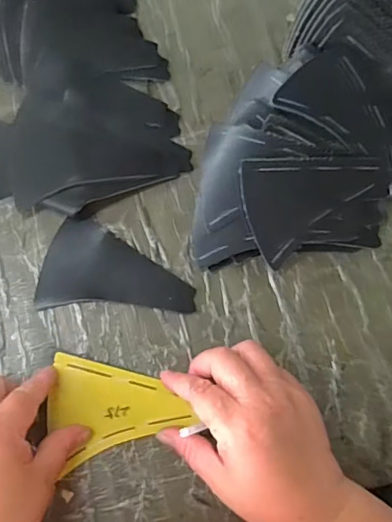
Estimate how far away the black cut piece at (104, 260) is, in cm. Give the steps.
Opposite edges: (36, 286), (195, 293)
Real size ≈ 13.0 cm
Apparent size = √((195 - 36)² + (293 - 286)²) = 159 px
Focal length ≈ 490 px
Depth = focal length · real size / apparent size = 490 · 13.0 / 159 = 40.1 cm
